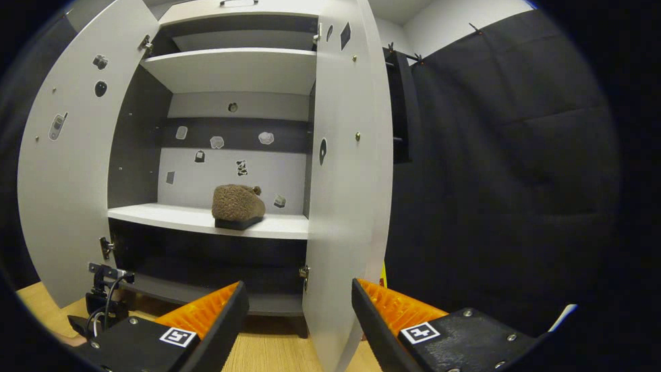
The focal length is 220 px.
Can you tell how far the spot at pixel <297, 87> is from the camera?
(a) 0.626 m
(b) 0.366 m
a

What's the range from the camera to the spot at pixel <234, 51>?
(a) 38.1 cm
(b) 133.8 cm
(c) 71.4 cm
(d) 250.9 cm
a

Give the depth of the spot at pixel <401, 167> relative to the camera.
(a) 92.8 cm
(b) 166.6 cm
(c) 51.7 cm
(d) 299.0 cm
a

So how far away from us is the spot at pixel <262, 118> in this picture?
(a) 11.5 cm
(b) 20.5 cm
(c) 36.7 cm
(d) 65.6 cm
d

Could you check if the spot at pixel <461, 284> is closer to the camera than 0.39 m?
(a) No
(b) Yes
a

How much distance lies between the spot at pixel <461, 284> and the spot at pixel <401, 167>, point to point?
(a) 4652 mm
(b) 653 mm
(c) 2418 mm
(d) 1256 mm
b

